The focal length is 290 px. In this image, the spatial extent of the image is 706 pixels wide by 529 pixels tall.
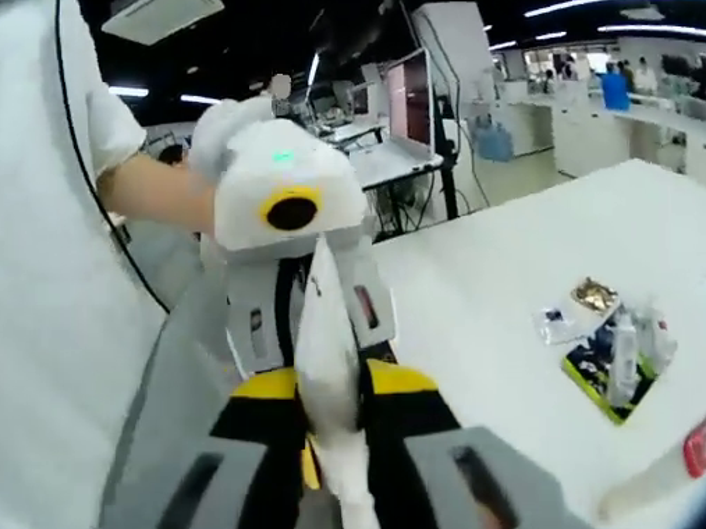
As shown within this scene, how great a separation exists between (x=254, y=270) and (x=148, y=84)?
15.773 ft

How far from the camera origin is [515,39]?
3492mm

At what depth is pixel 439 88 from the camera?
374.1 centimetres

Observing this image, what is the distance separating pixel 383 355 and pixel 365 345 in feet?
0.040

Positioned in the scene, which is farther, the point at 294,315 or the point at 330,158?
the point at 294,315

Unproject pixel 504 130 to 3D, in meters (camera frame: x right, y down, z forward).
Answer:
(1.831, -1.535, 2.855)

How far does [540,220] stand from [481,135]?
3.219m

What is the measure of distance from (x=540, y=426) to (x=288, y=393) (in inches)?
10.18

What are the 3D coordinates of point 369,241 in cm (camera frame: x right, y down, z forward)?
(1.0, -1.3, 16.6)

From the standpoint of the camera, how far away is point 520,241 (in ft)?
1.545

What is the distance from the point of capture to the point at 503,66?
3.897 meters

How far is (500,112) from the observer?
2902 mm

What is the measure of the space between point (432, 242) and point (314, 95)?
4.256 m

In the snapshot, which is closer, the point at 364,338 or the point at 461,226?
the point at 364,338

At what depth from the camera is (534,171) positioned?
99.75 inches

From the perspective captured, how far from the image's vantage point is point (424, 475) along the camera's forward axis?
5.0 centimetres

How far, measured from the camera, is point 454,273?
1.484 ft

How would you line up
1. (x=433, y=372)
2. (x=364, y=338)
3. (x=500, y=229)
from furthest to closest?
(x=500, y=229)
(x=433, y=372)
(x=364, y=338)

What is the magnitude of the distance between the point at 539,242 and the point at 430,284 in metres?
0.224

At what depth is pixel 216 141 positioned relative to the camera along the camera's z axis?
116 mm

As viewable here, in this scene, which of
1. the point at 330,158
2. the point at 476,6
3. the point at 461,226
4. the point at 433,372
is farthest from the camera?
the point at 476,6

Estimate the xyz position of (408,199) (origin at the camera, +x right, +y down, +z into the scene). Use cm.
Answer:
(41.0, -46.7, 206.9)

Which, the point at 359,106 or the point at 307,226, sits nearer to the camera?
the point at 307,226
